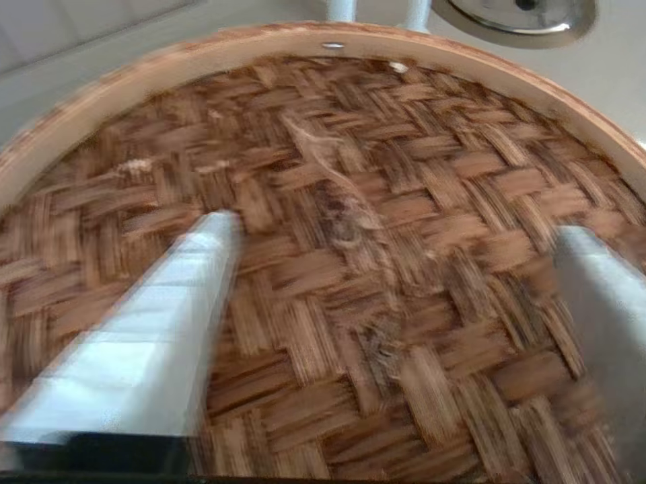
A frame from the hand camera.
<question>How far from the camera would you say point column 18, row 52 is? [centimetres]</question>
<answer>~51.5 centimetres</answer>
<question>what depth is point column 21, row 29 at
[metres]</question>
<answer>~0.501 metres</answer>
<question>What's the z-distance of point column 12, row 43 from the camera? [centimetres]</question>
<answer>~50.4 centimetres</answer>
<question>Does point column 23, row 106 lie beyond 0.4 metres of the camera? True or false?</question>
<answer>true</answer>
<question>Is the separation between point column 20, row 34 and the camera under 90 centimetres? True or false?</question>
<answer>true</answer>
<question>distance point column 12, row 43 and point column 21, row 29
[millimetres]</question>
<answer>~18 millimetres</answer>
